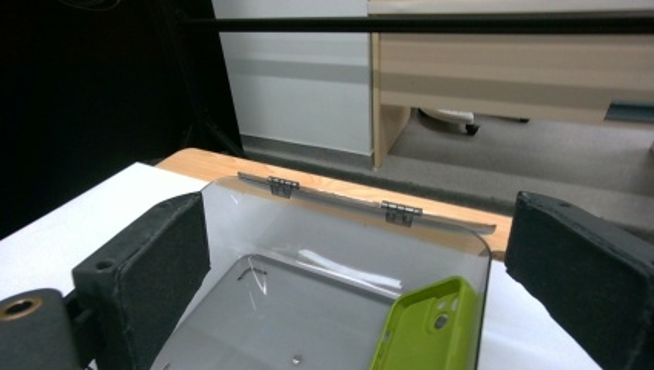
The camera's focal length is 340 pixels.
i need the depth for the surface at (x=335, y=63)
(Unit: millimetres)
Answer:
1369 mm.
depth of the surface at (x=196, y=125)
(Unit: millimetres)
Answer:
1484 mm.
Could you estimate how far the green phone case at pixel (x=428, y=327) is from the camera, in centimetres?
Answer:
23.5 cm.
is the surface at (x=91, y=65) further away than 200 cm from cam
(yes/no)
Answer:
No.
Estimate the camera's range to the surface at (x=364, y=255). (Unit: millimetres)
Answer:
294 mm.
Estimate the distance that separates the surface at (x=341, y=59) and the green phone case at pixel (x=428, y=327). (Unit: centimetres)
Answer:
126.4 cm.
